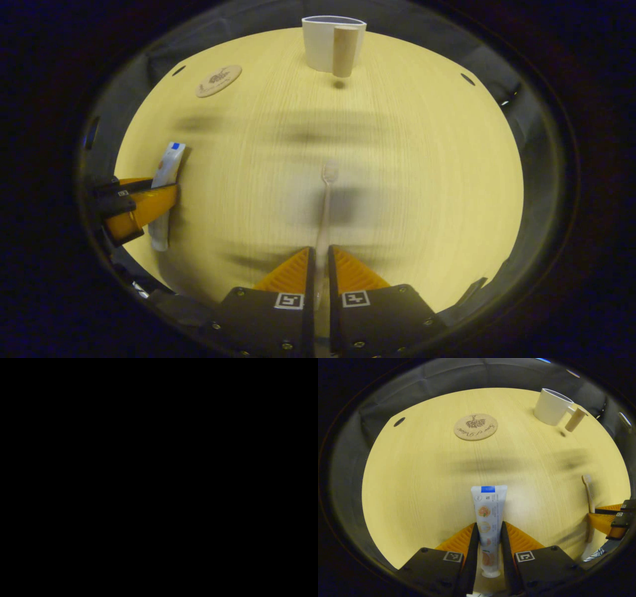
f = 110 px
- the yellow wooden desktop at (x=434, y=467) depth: 20 cm.
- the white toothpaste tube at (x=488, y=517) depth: 11 cm.
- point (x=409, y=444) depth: 24 cm.
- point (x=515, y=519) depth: 15 cm.
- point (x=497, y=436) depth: 20 cm.
